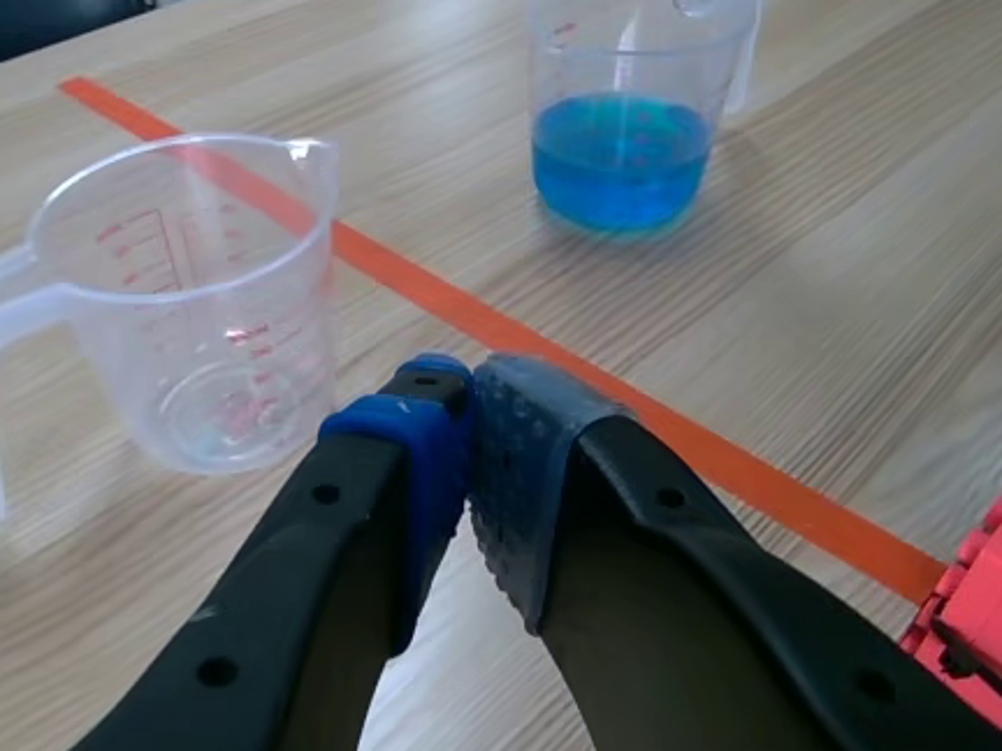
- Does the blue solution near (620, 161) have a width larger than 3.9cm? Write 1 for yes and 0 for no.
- 1
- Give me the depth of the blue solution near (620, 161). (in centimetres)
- Its depth is about 37.7cm.
